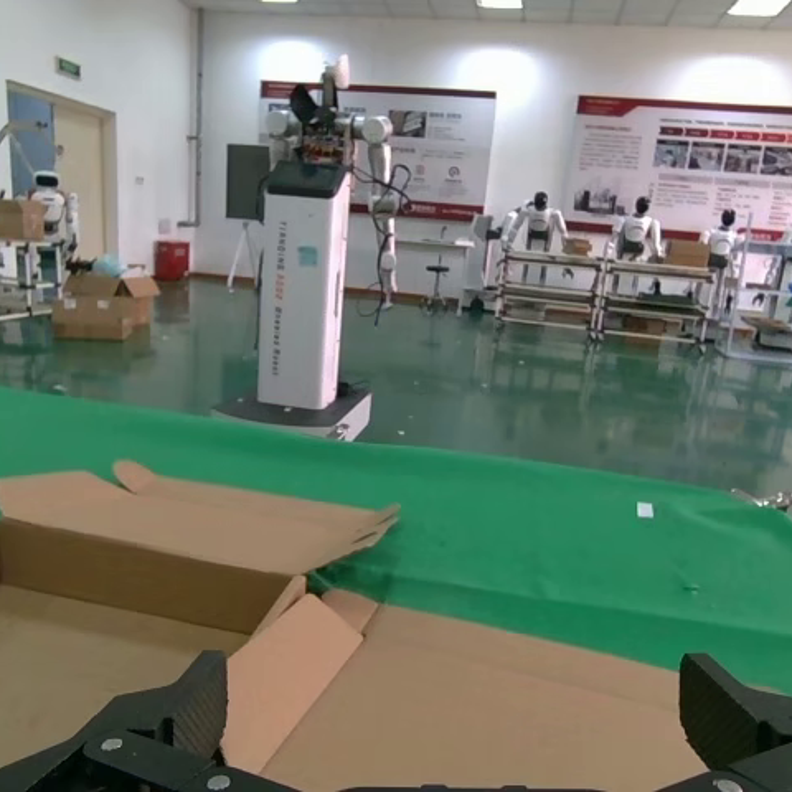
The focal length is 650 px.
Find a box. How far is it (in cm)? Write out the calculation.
Location: (98, 309)
Endpoints: (53, 306), (150, 308)
Apparent span = sqrt((150 - 53)**2 + (308 - 306)**2) = 97 px
Physical span ~ 70.6 cm
Depth = focal length * physical span / apparent span = 650 * 70.6 / 97 = 473.1 cm
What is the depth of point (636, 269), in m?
5.836
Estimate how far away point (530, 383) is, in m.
4.410
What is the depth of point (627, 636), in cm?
48.0
